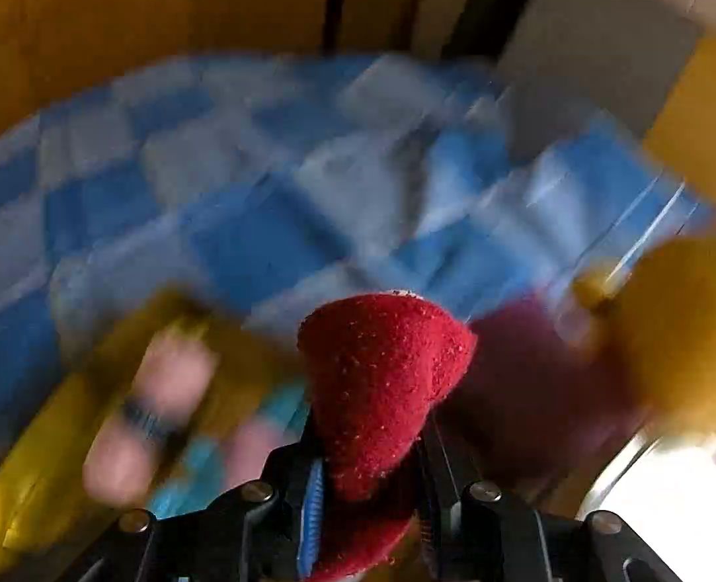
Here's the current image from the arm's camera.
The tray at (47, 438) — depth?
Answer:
8.8 inches
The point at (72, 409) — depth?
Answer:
9.7 inches
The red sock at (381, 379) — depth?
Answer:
3.9 inches
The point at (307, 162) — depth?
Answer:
18.7 inches
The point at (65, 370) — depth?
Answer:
11.3 inches
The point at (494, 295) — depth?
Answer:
14.8 inches
